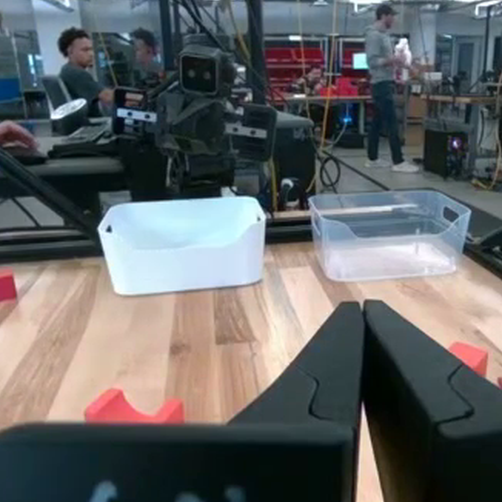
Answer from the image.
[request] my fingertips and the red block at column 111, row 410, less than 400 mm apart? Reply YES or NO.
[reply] YES
